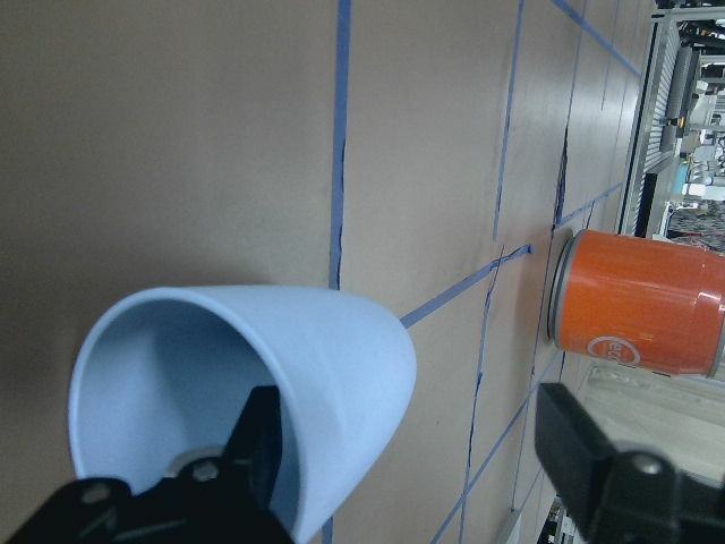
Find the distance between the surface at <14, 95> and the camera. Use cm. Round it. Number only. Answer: 13
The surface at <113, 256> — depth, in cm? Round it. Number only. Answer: 16
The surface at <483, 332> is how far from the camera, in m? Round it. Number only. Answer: 0.49
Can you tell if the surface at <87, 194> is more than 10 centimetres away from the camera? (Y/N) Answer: Y
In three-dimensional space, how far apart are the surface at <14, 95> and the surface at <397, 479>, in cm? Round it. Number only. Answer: 34
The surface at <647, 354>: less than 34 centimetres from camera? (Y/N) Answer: N
